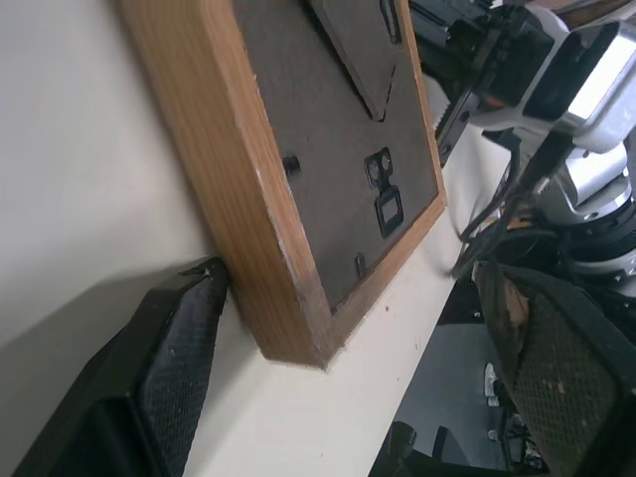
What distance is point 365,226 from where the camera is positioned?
0.125m

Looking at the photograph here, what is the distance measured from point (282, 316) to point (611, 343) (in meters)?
0.066

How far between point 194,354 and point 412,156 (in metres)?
0.119

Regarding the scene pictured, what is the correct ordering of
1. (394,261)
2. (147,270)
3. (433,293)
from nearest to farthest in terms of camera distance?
(147,270)
(394,261)
(433,293)

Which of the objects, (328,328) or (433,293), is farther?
(433,293)

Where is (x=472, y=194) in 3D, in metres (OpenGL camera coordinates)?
(0.131, 0.040, -0.328)

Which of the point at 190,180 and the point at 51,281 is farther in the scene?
the point at 190,180

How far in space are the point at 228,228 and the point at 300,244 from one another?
0.018 meters

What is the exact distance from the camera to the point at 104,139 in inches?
3.25

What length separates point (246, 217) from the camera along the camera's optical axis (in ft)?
0.294

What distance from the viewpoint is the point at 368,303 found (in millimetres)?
122

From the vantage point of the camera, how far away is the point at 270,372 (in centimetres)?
12.1

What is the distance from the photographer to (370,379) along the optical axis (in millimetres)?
173

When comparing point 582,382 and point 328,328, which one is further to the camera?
point 328,328

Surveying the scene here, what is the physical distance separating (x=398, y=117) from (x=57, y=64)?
0.111 meters

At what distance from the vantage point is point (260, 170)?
8.4 centimetres

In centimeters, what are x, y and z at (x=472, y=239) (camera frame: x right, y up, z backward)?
(11.2, 0.1, -28.2)

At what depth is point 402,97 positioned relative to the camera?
154 millimetres

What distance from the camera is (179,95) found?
8.5 centimetres

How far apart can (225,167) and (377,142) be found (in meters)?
0.066

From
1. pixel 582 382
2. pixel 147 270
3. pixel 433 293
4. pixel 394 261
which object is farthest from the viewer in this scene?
pixel 433 293

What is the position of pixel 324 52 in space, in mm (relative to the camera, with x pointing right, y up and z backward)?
(2, 54, -110)

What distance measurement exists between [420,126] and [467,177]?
17.2 cm
